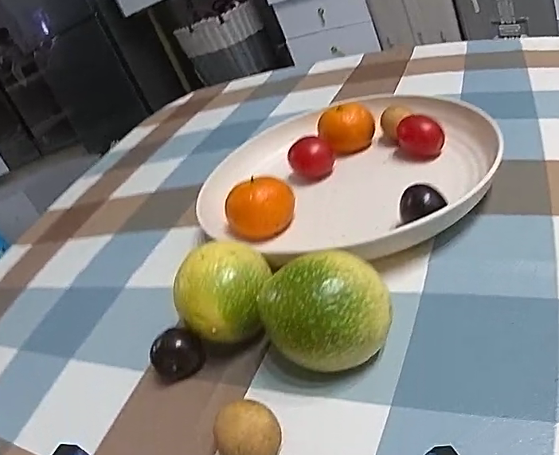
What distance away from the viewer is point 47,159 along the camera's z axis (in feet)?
8.906

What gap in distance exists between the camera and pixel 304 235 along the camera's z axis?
291 mm

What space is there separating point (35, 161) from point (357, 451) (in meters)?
3.049

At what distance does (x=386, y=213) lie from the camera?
0.930ft

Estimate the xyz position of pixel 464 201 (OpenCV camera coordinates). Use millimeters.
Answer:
(89, -15, 227)

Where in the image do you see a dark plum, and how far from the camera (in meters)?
[176,354], 0.220 meters

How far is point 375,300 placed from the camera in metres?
0.184

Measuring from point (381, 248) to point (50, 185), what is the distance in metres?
2.616

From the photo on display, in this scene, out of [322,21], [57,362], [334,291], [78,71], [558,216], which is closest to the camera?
[334,291]

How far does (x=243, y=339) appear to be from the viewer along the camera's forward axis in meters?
0.222

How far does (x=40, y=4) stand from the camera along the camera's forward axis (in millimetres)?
1938

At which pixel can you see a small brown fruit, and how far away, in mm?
[248,435], 164 mm

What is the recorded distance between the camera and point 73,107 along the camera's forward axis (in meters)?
2.300

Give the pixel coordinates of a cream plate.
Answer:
[473, 174]

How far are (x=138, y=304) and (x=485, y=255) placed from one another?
0.680 ft

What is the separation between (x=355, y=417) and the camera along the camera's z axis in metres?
0.179

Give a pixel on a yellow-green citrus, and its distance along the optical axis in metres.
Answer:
(222, 292), 0.211 metres

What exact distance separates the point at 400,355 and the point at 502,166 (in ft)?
0.542

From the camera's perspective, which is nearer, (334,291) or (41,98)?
(334,291)

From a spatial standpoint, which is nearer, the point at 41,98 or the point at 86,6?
the point at 86,6

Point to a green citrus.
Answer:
(326, 311)

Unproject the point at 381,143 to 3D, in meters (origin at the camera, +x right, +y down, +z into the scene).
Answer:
(0.075, -0.065, 0.358)
